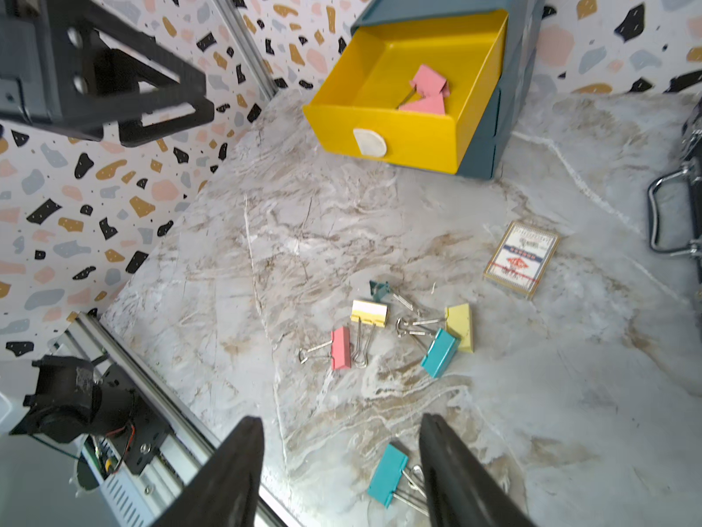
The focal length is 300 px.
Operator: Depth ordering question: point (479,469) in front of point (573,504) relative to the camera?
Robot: yep
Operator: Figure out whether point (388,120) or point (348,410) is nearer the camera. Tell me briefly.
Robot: Of point (348,410) and point (388,120), nearest the camera position is point (388,120).
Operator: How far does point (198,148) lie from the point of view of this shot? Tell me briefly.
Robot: The distance from the camera to point (198,148) is 760 mm.
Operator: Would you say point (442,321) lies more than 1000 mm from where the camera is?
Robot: nope
